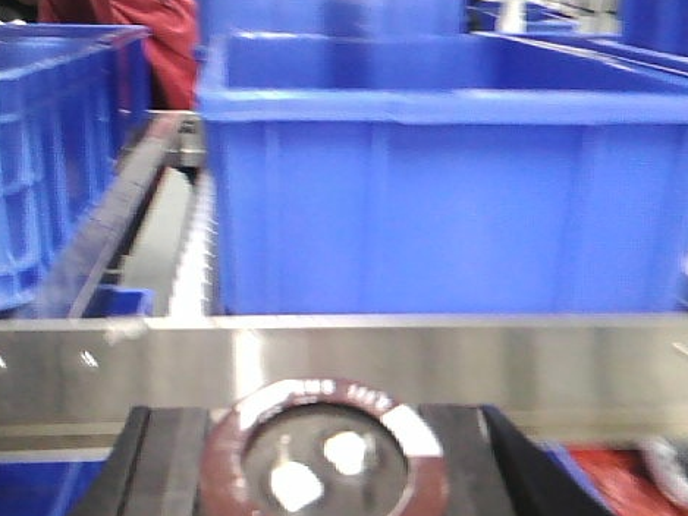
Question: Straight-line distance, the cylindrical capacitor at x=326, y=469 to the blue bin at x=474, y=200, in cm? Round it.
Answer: 41 cm

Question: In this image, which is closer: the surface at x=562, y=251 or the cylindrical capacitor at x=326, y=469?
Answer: the cylindrical capacitor at x=326, y=469

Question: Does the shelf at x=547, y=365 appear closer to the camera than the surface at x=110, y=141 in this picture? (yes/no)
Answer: yes

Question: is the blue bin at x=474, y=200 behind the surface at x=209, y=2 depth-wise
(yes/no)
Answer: no

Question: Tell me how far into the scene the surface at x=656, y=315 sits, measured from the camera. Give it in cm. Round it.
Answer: 53 cm

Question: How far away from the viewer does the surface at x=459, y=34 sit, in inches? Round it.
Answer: 38 in

